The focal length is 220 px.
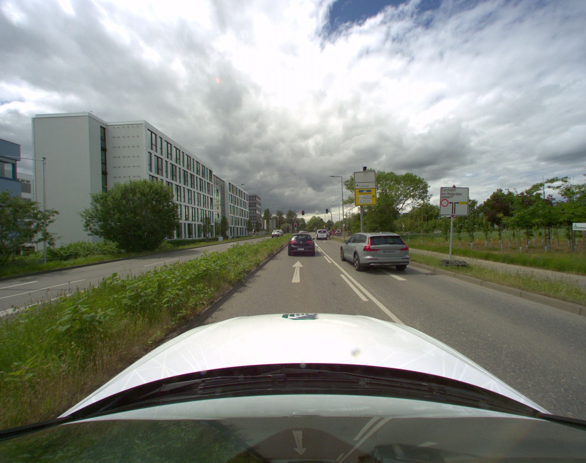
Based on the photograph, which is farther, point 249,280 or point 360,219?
point 360,219

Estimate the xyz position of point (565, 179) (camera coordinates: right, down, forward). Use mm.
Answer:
(18009, -3367, 14691)

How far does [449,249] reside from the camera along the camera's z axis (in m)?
18.6

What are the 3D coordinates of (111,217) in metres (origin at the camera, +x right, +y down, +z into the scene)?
(-13.92, -0.92, 16.41)

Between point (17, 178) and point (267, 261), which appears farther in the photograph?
point (17, 178)

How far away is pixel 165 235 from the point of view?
63.4 ft

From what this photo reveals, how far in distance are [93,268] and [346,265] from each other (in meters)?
12.1

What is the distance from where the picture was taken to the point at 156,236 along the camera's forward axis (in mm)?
17724

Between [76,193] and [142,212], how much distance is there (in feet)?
76.9

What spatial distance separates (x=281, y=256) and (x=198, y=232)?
41.3 m

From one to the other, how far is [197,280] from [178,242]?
127 ft

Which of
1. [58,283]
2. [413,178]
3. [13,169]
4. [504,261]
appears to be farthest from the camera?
[413,178]

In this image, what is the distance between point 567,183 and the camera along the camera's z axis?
15.6 metres

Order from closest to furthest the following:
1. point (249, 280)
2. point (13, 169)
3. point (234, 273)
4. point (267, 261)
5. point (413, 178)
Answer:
point (234, 273) < point (249, 280) < point (267, 261) < point (13, 169) < point (413, 178)

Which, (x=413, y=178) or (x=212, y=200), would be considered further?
(x=212, y=200)

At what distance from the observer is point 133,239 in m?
16.6

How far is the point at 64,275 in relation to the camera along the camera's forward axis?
913 cm

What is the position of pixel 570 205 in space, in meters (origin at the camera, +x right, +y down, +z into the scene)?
(20.02, -1.78, 16.03)

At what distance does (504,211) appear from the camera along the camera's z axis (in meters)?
18.6

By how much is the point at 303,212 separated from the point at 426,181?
90.5ft

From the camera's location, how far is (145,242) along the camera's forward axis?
1673 centimetres

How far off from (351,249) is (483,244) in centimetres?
2773

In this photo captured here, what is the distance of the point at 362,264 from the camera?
7.79 meters
